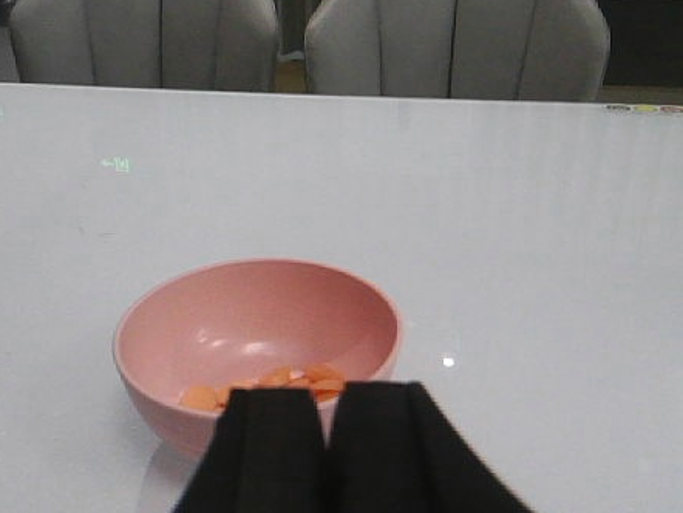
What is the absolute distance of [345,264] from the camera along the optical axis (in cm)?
53.4

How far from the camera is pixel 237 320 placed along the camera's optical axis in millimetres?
427

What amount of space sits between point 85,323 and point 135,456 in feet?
0.427

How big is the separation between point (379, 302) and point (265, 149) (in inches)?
14.88

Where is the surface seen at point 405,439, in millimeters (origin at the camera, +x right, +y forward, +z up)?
(9, 103, -25)

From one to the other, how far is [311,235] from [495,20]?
0.816 meters

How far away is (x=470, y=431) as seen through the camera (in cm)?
38.1

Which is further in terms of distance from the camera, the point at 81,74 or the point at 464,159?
the point at 81,74

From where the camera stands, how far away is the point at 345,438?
105mm

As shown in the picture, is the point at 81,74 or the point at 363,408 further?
the point at 81,74

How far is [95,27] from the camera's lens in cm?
132.8

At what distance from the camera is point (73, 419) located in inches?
15.31

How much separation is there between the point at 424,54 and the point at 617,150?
24.07 inches

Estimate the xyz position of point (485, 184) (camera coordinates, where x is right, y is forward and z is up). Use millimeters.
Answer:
(125, 660, 63)

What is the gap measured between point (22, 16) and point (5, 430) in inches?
42.12

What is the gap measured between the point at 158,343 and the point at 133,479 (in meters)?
0.070

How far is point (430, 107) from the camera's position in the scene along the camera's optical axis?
0.858m

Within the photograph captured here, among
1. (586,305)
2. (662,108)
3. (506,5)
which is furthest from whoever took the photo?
(506,5)

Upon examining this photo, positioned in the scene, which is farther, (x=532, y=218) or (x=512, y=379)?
(x=532, y=218)

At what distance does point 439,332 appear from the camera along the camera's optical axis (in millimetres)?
458

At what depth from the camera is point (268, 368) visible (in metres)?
0.418

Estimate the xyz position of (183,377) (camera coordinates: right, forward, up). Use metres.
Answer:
(-0.084, 0.399, -0.064)

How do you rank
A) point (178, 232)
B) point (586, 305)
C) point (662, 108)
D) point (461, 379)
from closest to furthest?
point (461, 379)
point (586, 305)
point (178, 232)
point (662, 108)
